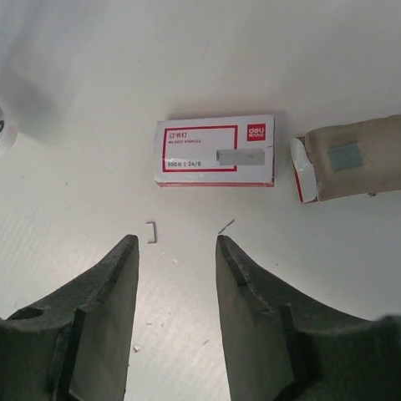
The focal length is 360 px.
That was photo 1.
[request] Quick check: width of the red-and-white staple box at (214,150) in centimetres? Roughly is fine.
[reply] 4 centimetres
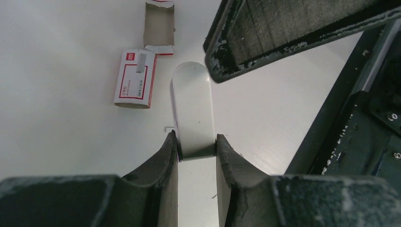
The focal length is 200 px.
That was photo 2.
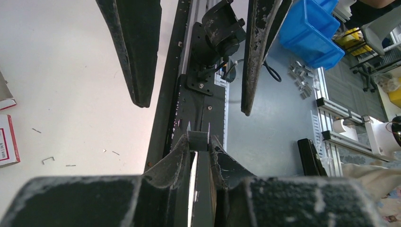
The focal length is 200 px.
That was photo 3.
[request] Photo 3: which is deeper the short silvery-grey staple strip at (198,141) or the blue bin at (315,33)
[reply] the blue bin
